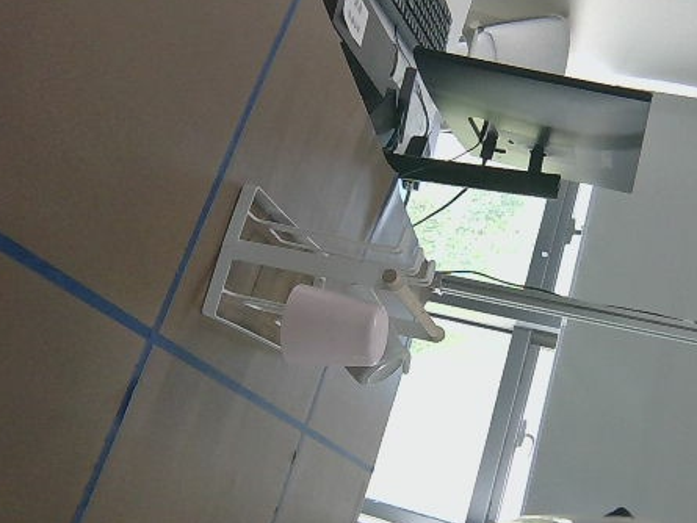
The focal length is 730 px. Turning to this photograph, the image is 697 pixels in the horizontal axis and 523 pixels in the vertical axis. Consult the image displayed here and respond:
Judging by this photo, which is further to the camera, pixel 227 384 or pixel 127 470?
pixel 227 384

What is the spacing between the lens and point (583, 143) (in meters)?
1.105

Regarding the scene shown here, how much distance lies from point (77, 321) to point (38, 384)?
5.1 centimetres

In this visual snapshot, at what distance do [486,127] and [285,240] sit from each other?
1.667 ft

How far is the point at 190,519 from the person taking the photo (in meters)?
0.730

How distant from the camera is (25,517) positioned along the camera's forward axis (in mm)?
517

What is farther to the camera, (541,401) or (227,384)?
(541,401)

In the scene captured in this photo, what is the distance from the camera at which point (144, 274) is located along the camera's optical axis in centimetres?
59.5

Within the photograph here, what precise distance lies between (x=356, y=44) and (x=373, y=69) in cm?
8.1

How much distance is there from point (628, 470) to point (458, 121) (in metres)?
1.679

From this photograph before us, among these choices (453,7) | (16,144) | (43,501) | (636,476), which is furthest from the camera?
(636,476)

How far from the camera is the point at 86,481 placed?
0.571 m

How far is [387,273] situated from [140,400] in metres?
0.233

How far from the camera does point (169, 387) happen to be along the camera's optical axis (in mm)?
656

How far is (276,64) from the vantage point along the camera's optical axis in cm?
72.8

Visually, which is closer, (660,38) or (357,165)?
(357,165)

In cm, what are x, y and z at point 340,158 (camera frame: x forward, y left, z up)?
(91.3, 0.9, 12.6)

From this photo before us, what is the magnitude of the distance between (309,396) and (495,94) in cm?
49.1

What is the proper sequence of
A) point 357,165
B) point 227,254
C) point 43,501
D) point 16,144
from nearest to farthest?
point 16,144 < point 43,501 < point 227,254 < point 357,165

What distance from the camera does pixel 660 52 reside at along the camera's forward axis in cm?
248.7

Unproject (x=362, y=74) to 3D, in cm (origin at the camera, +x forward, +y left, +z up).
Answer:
(103.9, -2.1, 26.1)

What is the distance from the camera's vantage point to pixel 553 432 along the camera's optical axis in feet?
8.116

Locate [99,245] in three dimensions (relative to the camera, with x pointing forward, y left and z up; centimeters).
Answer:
(54.0, 17.8, 1.1)
